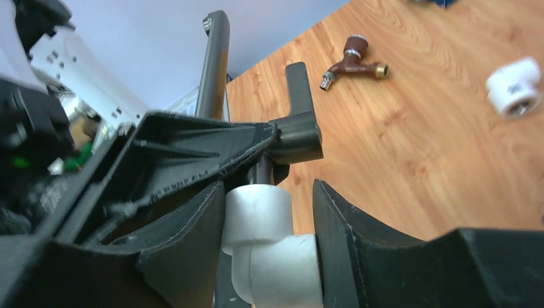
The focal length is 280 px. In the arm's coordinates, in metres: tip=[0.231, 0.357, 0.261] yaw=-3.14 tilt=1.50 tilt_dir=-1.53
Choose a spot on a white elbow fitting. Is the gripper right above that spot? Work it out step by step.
White elbow fitting: at (260, 215)
Going straight down, the gripper lands at: (371, 270)
Offset right in the image ≈ 0.010 m, ignoring height (the point only appears left of the landing spot because of the viewpoint)
Offset up in the image ≈ -0.023 m, ignoring height (the point only appears above the landing spot because of the viewpoint)
Image right, in the arm's axes = (cos(yaw), sin(yaw)) = (cos(-3.14), sin(-3.14)) = (-1.000, -0.002)
Image up, in the arm's axes = (-sin(yaw), cos(yaw)) = (0.002, -1.000)
Move = offset right · image right + offset up · image up = 0.010 · (-1.000, -0.002) + (-0.023) · (0.002, -1.000) = (-0.010, 0.023) m
Target = tip + move = (0.231, 0.357) + (-0.010, 0.023) = (0.221, 0.380) m
Length of the move = √((-0.010)² + 0.023²) = 0.025 m
Lined up (within 0.02 m)? 0.025 ≥ 0.02, so no
